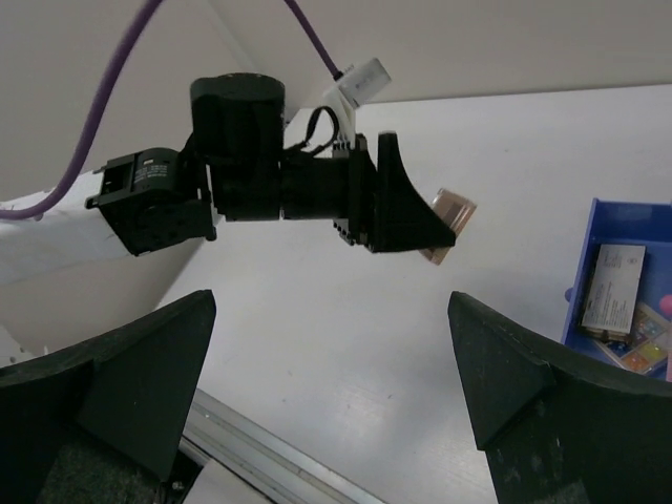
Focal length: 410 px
1. The blue drawer at pixel (x=584, y=268) — depth in inches?
17.9 inches
2. The flat palette at pixel (x=614, y=285) — depth in inches?
18.2 inches
3. The spot at (x=495, y=386) — depth in inches?
4.1 inches
4. The spot at (x=630, y=299) — depth in inches?
17.6 inches
5. The spot at (x=23, y=415) — depth in inches?
2.5 inches
6. The spot at (x=63, y=45) — depth in inches?
27.9 inches
7. Looking at this photo, what's the depth of the spot at (x=366, y=156) in inches?
13.2 inches
8. Depth to the spot at (x=240, y=100), please. Measure in inches.
11.0 inches
